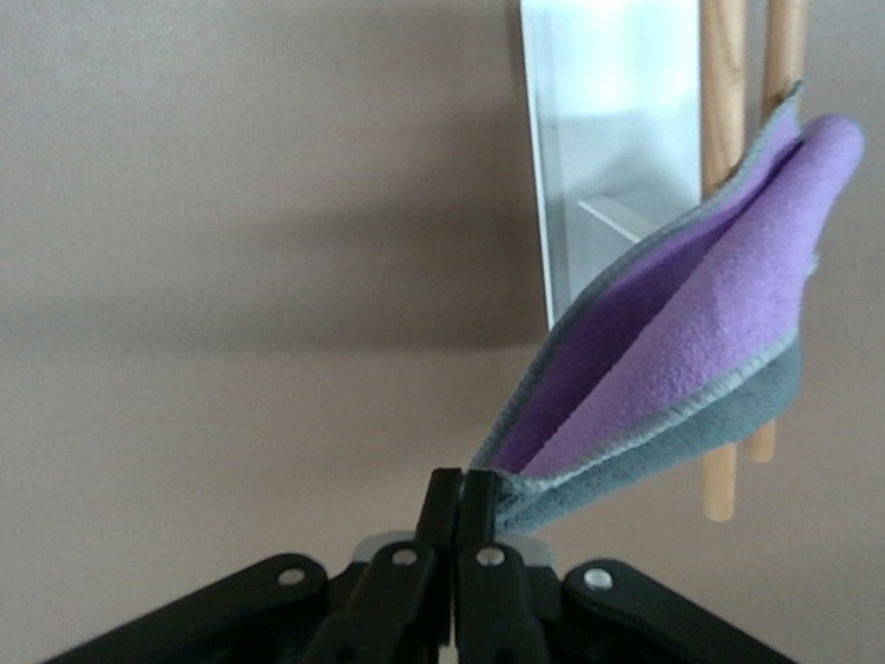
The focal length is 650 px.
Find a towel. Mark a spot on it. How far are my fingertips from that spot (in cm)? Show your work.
Where the fingertips would meet: at (463, 531), depth ~ 16.4 cm
Towel: at (700, 330), depth ~ 16.3 cm
Forward = object depth - fingertip depth = 16.3 - 16.4 = -0.1 cm
Right of the fingertips ~ 6.0 cm
Down from the fingertips ~ -5.1 cm
Total distance = sqrt(forward**2 + right**2 + down**2) = sqrt((-0.1)**2 + 6.0**2 + (-5.1)**2) = 7.9 cm
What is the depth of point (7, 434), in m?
0.337
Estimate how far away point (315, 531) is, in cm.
40.5
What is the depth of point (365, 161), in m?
0.330
